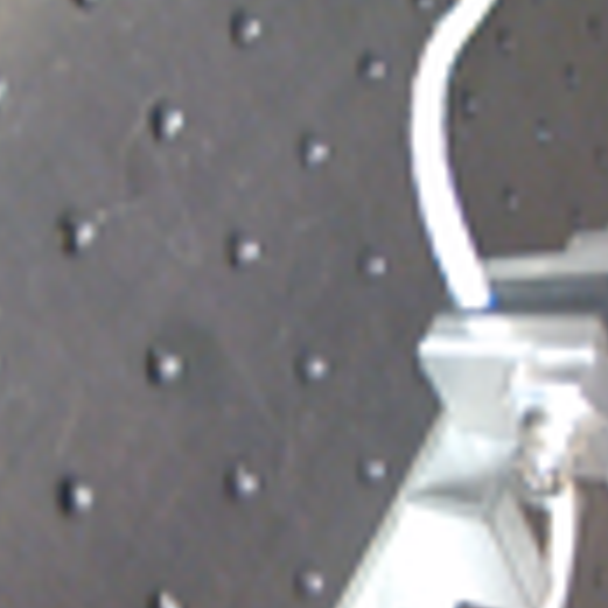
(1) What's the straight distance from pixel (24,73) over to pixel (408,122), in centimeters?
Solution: Approx. 9.3 cm.
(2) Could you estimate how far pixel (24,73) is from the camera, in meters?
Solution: Approx. 0.120 m.
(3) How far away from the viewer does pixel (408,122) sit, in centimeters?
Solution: Approx. 17.6 cm.
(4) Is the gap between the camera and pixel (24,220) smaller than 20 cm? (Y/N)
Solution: Y.
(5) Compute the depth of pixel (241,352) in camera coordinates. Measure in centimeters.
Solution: Approx. 14.5 cm.
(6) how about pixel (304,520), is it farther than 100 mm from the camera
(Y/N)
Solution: Y.
